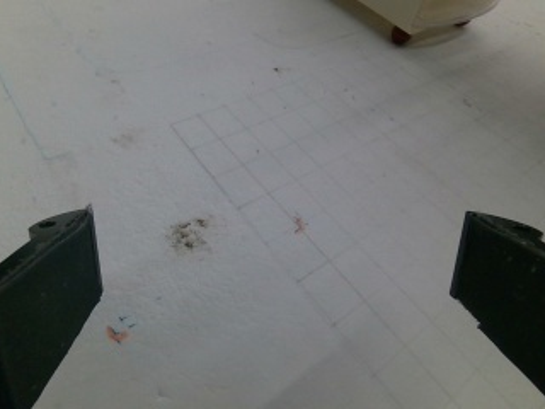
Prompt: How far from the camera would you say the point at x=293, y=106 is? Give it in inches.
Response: 10.3 inches

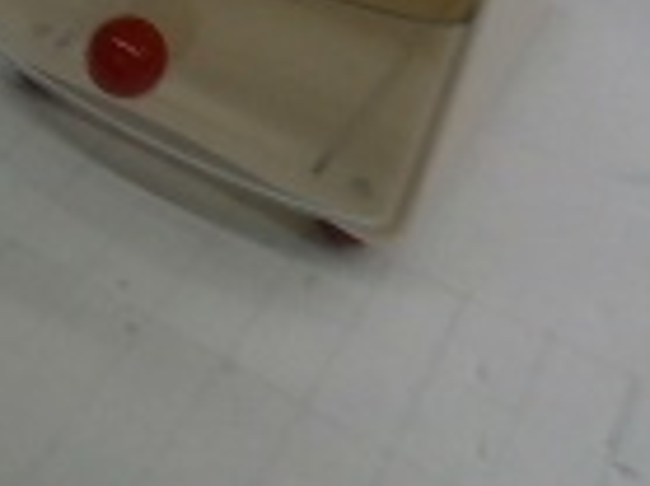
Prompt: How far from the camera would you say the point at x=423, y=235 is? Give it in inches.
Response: 10.4 inches

